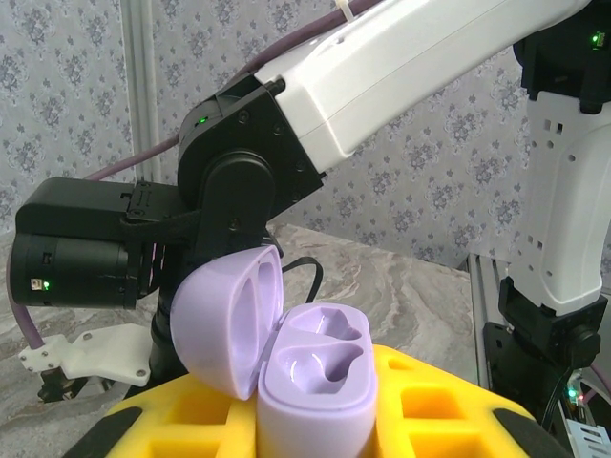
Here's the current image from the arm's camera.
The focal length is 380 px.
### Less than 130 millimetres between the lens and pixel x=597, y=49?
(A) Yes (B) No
B

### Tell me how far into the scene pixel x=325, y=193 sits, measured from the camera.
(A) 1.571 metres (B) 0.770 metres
B

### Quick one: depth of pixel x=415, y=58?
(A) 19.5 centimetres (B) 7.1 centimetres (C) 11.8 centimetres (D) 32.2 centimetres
A

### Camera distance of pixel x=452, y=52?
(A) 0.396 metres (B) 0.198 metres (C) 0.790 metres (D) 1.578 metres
B

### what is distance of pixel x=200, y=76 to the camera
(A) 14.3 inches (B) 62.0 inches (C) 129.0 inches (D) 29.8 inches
D

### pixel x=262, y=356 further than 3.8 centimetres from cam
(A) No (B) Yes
B

